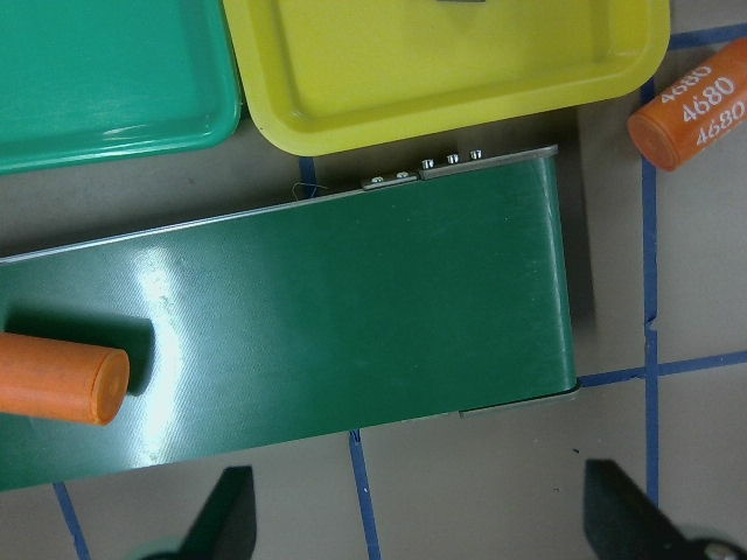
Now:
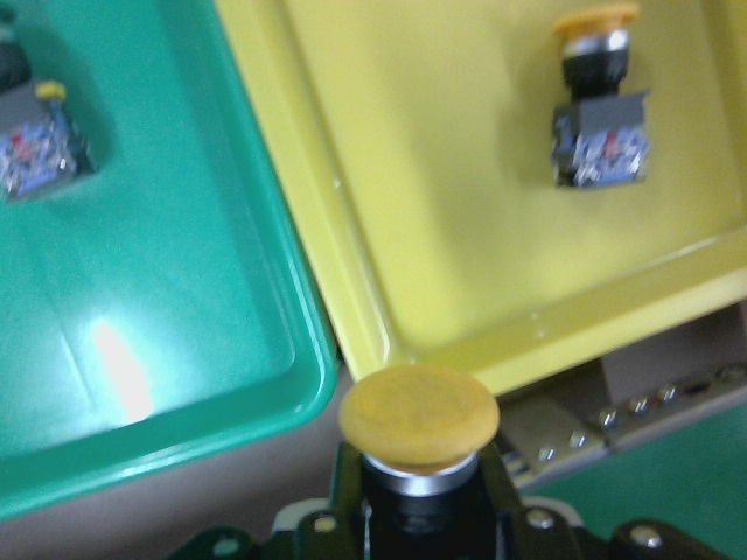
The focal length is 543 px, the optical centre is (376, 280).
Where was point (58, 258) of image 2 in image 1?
out of view
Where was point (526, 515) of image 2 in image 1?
on the gripper
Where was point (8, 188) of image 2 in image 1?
out of view
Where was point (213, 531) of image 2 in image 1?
on the gripper
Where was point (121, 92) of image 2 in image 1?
out of view
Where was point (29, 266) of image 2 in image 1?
out of view
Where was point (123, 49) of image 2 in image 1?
out of view
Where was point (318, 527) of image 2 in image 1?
on the gripper
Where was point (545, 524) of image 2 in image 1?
on the gripper
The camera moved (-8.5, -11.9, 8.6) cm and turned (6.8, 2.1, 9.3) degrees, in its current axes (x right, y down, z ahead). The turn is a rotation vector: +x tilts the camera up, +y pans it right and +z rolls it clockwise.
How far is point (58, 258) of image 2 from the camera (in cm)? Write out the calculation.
In image 1: out of view, so can't triangulate
Depth by eye ≈ 29.5 cm
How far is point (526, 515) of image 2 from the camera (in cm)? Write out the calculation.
In image 1: it moves with the camera, so can't triangulate
Depth by eye ≈ 11.3 cm
